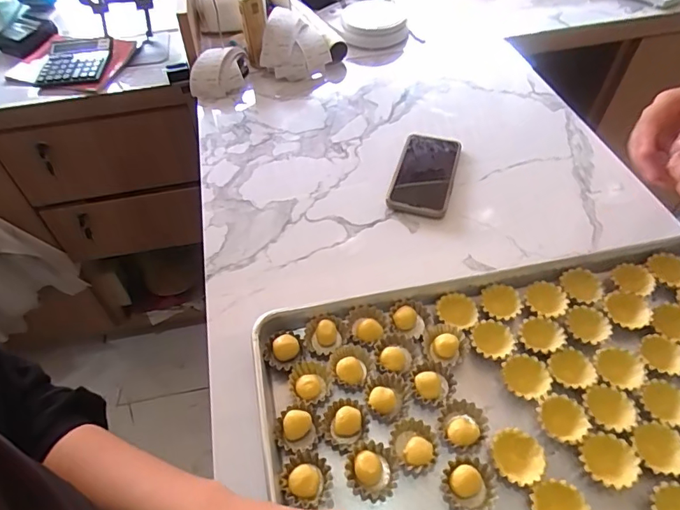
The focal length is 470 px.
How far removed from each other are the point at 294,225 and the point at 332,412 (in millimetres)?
265

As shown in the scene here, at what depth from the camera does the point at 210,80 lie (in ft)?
2.64

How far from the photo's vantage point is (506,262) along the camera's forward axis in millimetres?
585

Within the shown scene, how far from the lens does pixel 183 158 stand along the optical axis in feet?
3.24

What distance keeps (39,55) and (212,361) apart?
777 mm

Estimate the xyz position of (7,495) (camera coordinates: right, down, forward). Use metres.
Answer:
(-0.119, 0.086, 0.162)

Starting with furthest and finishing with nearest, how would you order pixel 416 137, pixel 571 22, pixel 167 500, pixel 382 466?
pixel 571 22 → pixel 416 137 → pixel 382 466 → pixel 167 500

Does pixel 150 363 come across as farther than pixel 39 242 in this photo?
Yes

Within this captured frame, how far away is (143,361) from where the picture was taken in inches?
52.57

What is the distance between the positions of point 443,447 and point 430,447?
15 millimetres

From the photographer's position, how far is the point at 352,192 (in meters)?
0.66

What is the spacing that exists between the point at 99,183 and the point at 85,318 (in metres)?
0.55

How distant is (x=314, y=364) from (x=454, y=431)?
0.482 ft

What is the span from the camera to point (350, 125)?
75.7 cm

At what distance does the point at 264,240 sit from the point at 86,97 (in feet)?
1.69

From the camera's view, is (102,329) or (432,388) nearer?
(432,388)

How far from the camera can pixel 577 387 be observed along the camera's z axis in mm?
463

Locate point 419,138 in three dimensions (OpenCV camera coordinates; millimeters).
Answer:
(118, -176, 713)

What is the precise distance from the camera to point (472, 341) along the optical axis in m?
0.50

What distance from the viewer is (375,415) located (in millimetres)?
455

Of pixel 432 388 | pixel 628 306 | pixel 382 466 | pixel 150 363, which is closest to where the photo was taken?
pixel 382 466

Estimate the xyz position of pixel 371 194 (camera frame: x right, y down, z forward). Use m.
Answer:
(0.043, -0.084, 0.648)

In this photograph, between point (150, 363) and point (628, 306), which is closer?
point (628, 306)
